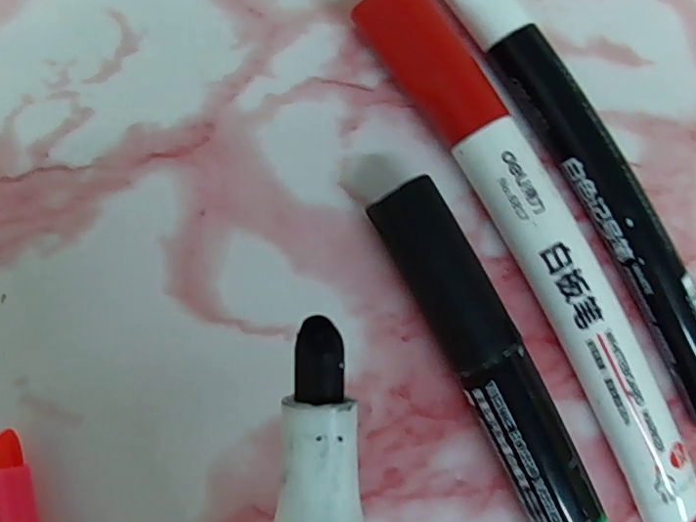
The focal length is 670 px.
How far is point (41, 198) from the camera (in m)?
0.120
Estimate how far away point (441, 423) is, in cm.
13.6
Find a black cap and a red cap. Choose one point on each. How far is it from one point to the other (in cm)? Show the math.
Black cap: pixel (439, 266), depth ≈ 12.3 cm
Red cap: pixel (404, 22), depth ≈ 12.5 cm
Offset in the image plane ≈ 5.3 cm
Depth offset = 12.5 - 12.3 = 0.2 cm
Total distance = √(offset in the image plane² + depth offset²) = √(5.3² + 0.2²) = 5.3 cm
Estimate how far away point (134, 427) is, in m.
0.123
